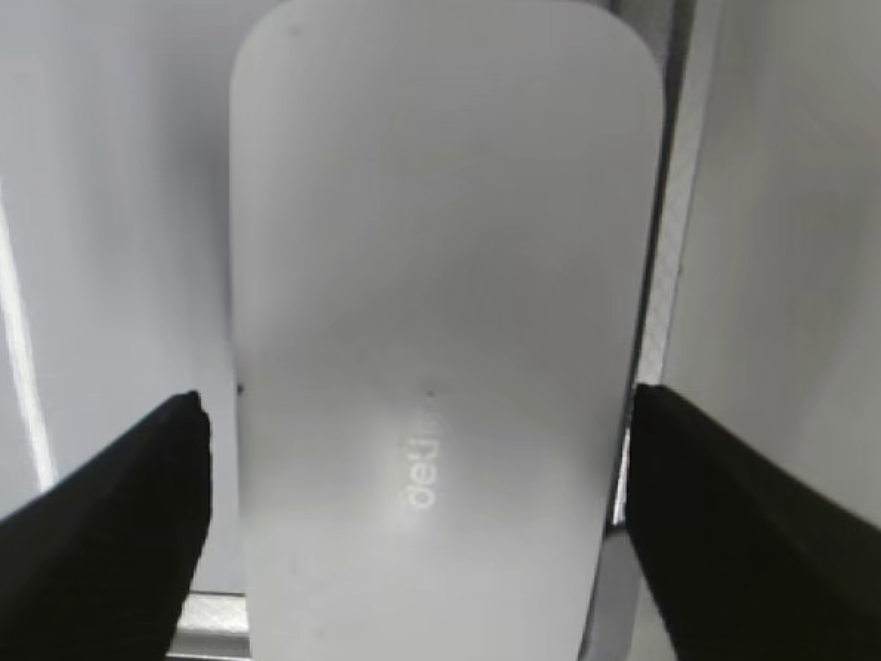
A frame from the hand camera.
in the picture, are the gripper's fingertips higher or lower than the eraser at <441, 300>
Lower
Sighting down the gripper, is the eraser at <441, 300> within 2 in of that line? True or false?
True
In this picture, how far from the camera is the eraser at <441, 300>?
4.4 in
